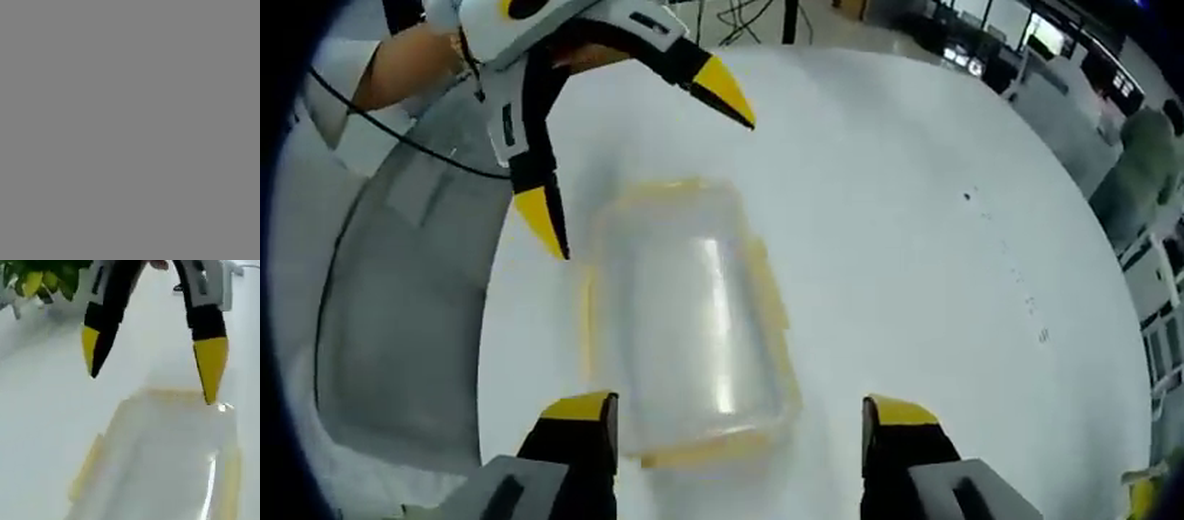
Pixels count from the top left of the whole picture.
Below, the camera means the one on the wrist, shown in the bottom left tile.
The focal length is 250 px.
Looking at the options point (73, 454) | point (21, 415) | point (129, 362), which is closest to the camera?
point (73, 454)

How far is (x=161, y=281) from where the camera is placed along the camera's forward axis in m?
0.752

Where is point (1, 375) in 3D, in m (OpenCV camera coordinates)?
(-0.285, -0.038, 0.501)

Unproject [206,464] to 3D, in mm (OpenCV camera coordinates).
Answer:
(80, 75, 238)

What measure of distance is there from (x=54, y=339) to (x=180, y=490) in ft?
1.544

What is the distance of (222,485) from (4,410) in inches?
14.31

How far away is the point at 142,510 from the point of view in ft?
0.706

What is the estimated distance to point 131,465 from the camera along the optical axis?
0.847 ft

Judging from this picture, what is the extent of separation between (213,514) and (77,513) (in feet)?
0.440

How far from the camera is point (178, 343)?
16.76 inches

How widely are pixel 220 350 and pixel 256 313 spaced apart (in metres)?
0.408

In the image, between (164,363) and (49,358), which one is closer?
(164,363)

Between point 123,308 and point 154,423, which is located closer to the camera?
point 123,308

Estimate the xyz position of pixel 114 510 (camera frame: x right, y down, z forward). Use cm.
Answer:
(-1.5, 11.6, 22.1)

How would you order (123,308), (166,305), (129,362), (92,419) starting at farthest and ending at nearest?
1. (166,305)
2. (129,362)
3. (92,419)
4. (123,308)

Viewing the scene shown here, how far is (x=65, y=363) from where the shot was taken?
1.512 ft

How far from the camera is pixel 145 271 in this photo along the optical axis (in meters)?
0.907

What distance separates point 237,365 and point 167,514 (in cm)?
24.6

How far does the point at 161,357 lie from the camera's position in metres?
0.404

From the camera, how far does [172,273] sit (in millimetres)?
808

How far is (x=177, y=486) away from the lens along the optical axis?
0.227 meters

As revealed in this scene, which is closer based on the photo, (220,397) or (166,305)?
(220,397)

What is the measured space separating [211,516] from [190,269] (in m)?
0.202
